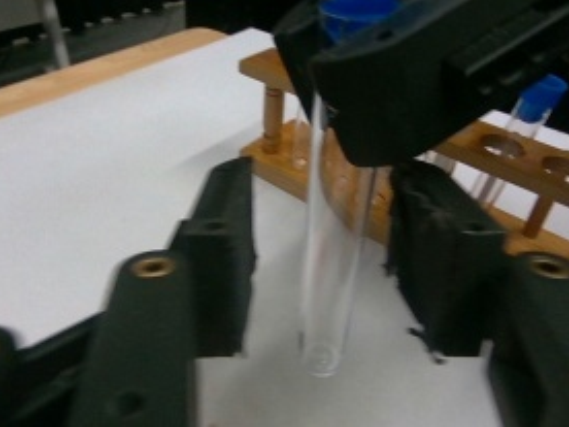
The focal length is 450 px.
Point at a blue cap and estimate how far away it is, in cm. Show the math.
Position in the image: (534, 102)
Edge pixels: (520, 117), (558, 79)
Size in pixels = √((558 − 520)² + (117 − 79)²) = 54 px
Physical size ≈ 2.4 cm
Depth = focal length × physical size ÷ size in pixels = 450 × 2.4 ÷ 54 = 20.0 cm
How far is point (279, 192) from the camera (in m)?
0.322
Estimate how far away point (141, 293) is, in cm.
6.6
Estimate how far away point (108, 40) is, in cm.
212.7
